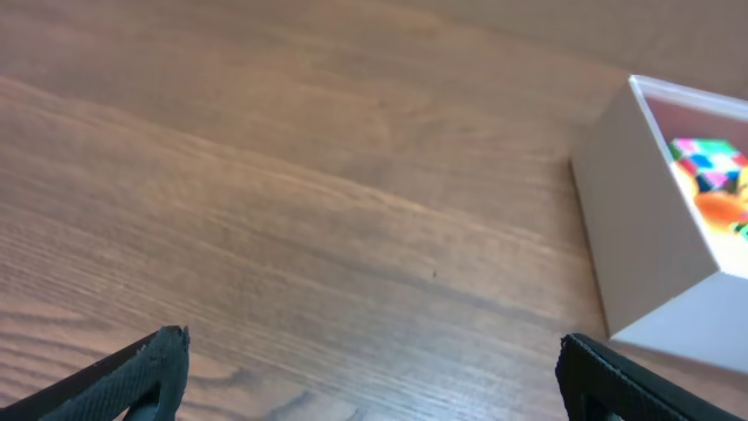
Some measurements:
The range from the camera to the colourful cube at (x=710, y=158) is 31 centimeters.
For the fingertips to be even with the matt white cardboard container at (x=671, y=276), the arm must advance 11 centimeters.
To center on the colourful cube at (x=710, y=158), the arm must translate right.
